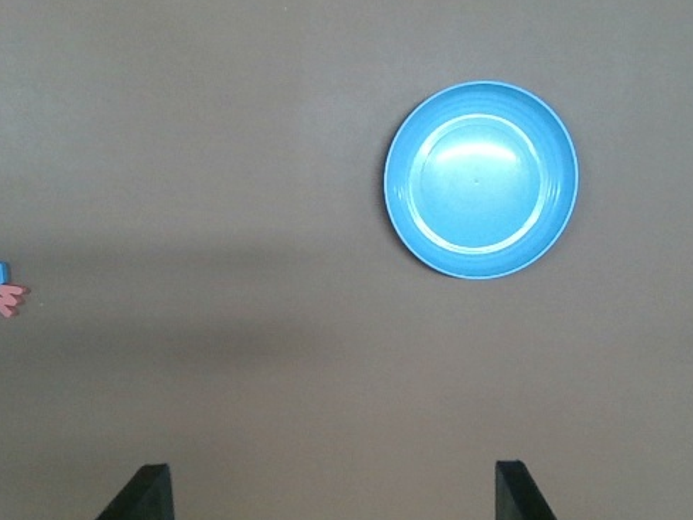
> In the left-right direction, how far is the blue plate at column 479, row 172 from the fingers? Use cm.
12.6 centimetres to the right, roughly.
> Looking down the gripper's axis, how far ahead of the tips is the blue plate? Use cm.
Approximately 41.4 centimetres.
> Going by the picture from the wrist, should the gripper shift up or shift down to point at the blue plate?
Up, in the image.
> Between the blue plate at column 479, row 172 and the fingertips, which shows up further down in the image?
The fingertips are further down in the image.
